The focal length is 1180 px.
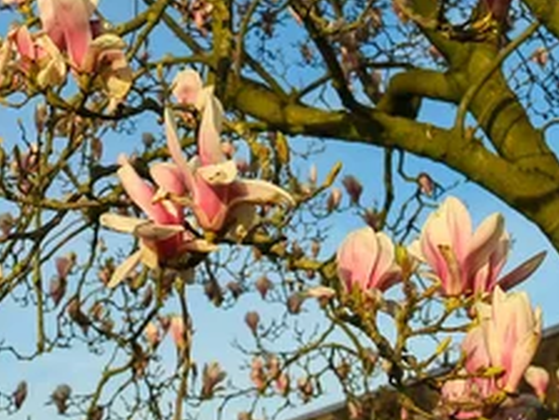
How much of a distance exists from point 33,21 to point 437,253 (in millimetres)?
1058

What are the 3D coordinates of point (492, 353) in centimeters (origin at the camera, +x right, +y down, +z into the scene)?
(31, 21, 174)

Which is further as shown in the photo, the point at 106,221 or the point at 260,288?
the point at 260,288

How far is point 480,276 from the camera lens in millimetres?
1722

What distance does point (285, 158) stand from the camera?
8.68ft

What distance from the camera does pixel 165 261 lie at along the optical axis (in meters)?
1.62

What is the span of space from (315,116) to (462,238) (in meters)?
2.32

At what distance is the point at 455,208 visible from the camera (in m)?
1.71

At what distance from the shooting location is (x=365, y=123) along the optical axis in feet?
13.2

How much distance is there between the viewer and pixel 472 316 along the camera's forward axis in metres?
1.78

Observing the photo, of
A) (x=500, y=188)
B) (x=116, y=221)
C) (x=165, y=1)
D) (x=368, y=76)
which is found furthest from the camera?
(x=368, y=76)

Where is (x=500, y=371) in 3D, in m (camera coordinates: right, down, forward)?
(0.32, 0.23, 1.74)

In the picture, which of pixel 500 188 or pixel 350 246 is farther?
pixel 500 188

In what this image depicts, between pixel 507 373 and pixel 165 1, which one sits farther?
pixel 165 1

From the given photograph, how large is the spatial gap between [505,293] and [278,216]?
0.92m

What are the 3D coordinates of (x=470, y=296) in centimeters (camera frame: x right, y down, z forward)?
(27, 12, 173)

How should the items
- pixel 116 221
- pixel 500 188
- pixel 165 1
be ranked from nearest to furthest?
pixel 116 221
pixel 165 1
pixel 500 188

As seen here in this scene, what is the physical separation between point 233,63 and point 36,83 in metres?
1.15

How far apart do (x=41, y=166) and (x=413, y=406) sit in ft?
3.10

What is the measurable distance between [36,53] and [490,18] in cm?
81

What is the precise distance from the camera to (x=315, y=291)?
2073mm

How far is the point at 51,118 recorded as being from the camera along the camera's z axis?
2559mm

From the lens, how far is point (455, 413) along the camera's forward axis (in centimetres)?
185
